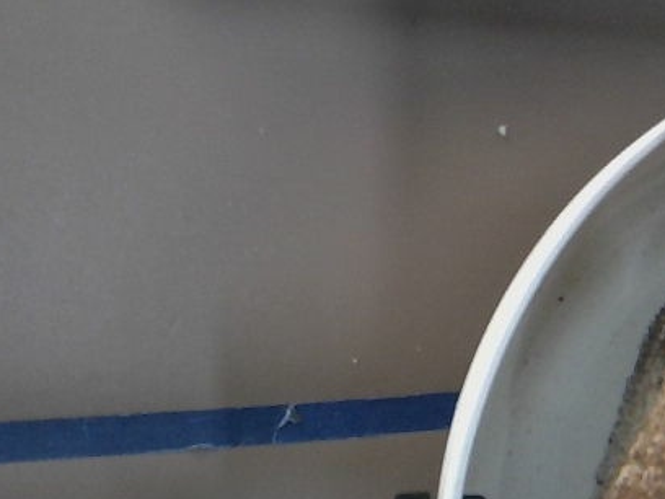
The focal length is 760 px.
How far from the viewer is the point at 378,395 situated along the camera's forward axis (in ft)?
0.82

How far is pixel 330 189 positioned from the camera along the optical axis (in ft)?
0.78

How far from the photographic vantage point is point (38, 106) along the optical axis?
217 mm

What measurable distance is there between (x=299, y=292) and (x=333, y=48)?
0.08m

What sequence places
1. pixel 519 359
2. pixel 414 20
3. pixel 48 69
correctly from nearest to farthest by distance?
pixel 519 359, pixel 48 69, pixel 414 20

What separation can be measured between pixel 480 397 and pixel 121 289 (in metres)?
0.12

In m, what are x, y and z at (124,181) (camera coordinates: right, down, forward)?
(-0.060, -0.020, 0.224)

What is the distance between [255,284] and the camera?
0.24 metres

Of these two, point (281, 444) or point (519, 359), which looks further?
point (281, 444)

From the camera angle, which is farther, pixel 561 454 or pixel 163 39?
pixel 163 39

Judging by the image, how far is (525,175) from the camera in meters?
0.25

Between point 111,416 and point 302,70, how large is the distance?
4.68 inches

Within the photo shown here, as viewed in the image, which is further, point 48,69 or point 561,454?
point 48,69

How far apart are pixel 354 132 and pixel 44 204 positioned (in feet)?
0.30

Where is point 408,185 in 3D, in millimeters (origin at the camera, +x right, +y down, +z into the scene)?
(25, -21, 244)

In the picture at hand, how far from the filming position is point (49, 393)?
22.6 cm

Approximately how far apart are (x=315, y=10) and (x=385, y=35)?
23 mm

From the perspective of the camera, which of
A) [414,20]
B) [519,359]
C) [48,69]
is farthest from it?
[414,20]

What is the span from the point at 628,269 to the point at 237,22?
0.13 meters

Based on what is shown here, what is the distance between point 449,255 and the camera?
0.25 m

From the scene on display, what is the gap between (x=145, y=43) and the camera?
22.0 centimetres

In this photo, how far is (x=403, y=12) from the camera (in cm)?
23.6

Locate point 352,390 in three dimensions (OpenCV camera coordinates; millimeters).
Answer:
(7, 46, 248)
